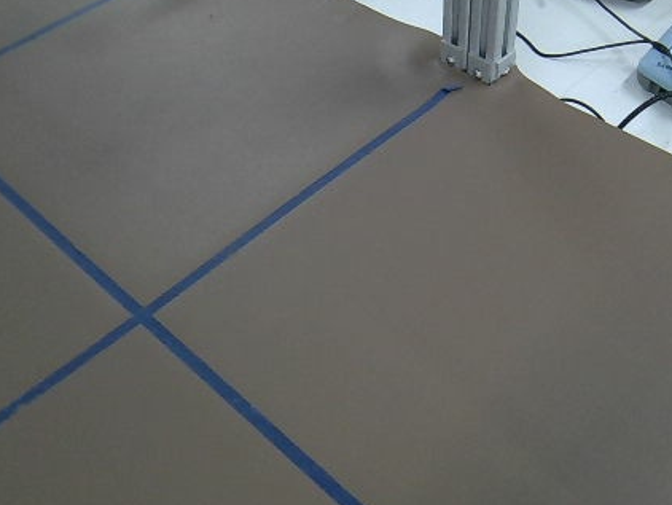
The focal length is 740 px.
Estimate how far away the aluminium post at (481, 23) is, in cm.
68.1
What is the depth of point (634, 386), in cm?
48.4
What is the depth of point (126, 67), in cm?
72.6
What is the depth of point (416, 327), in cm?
52.1
